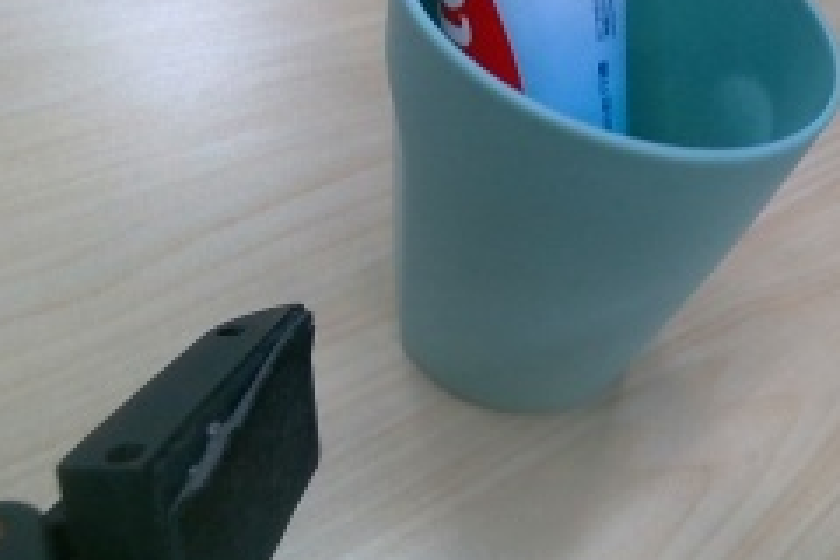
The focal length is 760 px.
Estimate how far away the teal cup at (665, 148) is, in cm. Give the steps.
True size ≈ 7.5 cm
Edges: (398, 160), (814, 142)
Size in the image = √((814 - 398)² + (160 - 142)²) = 416 px
Depth = focal length · true size / size in the image = 760 · 7.5 / 416 = 13.7 cm
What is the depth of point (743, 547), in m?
0.192
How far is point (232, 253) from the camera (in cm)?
20.5
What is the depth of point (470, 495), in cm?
18.2
